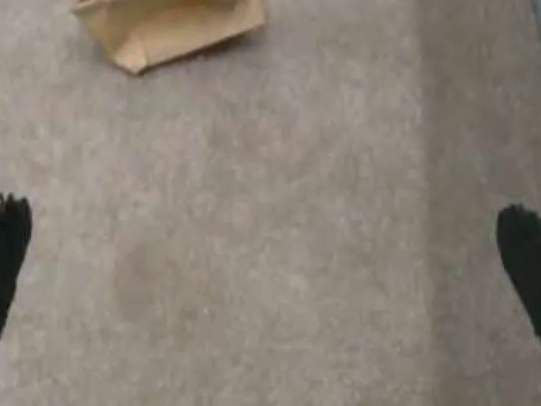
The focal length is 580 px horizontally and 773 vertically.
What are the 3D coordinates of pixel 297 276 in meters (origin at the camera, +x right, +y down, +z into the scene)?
(0.018, 0.041, 0.436)

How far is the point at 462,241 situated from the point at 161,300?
233mm

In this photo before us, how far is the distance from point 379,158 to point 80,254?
0.25 m

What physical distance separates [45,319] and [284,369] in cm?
17.4

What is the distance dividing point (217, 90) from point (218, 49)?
1.79 inches

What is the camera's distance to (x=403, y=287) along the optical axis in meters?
0.43

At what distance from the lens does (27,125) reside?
1.646 feet

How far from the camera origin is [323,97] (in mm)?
535

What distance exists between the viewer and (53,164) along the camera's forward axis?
48.1cm

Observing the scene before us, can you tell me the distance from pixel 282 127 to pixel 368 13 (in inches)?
6.21

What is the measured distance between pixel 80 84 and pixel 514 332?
39.8cm

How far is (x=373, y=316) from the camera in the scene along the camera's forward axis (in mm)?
422

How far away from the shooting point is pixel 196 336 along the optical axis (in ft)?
1.33

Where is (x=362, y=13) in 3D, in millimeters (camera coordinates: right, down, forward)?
(91, -145, 603)

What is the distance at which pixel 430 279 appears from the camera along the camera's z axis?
0.44 meters

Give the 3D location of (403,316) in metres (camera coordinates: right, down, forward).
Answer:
(0.094, 0.061, 0.423)

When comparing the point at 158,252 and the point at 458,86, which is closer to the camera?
the point at 158,252

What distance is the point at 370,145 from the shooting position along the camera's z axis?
50.8cm

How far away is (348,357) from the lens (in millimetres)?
403

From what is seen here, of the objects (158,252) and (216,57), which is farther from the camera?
(216,57)

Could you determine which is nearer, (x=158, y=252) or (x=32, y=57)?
(x=158, y=252)
